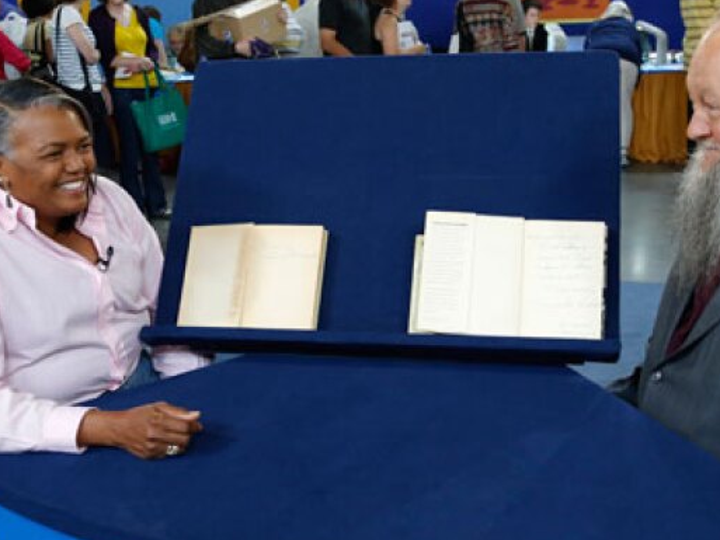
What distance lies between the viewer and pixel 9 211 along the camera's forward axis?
1.79 m

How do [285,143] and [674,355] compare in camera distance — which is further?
[285,143]

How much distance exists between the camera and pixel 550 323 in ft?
6.05

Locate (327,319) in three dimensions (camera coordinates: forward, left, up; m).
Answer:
(1.98, 0.07, -0.10)

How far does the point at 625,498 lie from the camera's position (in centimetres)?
130

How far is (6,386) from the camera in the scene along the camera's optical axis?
5.67ft

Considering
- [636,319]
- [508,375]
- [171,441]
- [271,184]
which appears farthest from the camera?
[636,319]

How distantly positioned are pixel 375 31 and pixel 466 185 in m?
4.31

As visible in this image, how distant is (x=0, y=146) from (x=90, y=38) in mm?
4115

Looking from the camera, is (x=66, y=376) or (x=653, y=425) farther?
(x=66, y=376)

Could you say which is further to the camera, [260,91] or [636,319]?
[636,319]

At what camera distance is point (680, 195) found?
1887 mm

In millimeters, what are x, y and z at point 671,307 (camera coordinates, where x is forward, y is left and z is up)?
(1785, -579, -71)

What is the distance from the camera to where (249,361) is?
1.92 metres

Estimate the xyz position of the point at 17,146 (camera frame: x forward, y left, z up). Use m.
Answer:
(1.81, 0.63, 0.23)

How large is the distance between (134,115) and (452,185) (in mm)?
4269

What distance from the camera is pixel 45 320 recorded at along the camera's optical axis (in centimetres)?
182

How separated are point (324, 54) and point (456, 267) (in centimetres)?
451

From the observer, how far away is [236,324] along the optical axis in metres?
1.99

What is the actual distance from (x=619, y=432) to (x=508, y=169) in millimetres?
676

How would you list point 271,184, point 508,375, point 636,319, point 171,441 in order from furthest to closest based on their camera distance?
1. point 636,319
2. point 271,184
3. point 508,375
4. point 171,441

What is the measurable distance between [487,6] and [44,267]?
15.8ft

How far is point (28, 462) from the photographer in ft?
5.01
